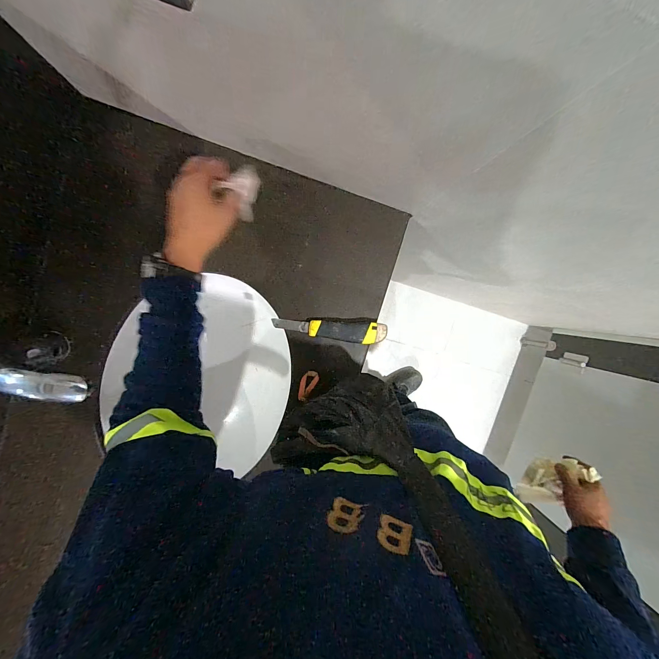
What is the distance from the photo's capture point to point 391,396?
425 millimetres

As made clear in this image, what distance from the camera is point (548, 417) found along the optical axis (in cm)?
126.0

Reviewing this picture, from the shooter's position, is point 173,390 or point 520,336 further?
point 520,336

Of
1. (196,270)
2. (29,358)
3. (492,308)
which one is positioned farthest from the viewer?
(492,308)

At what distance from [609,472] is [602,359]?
1.308 feet

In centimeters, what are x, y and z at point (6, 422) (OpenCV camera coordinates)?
(-53.3, 15.4, 48.5)

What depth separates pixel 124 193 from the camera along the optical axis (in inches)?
22.24

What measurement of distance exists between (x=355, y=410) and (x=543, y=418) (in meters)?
1.295

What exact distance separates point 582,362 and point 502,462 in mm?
584

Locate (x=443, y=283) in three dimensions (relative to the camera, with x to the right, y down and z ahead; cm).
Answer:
(52.9, -21.5, 136.9)

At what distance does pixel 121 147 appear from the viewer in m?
0.523

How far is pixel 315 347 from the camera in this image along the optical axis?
0.557 metres

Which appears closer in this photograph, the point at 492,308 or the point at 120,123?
the point at 120,123

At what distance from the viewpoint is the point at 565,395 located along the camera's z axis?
121.1cm

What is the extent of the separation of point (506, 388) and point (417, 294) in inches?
28.12

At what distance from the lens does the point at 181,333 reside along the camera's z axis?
1.280ft

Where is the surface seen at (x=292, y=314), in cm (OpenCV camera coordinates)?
(-7.1, -2.9, 55.9)

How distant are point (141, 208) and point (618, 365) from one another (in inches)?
61.06

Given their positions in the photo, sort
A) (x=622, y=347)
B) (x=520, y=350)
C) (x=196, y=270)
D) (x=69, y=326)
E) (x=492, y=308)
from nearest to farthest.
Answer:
(x=196, y=270) → (x=69, y=326) → (x=622, y=347) → (x=492, y=308) → (x=520, y=350)

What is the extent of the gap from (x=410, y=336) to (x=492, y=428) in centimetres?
67.9

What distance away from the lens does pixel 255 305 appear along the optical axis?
69.3 centimetres

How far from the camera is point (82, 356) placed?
539 millimetres

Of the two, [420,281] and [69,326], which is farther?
[420,281]
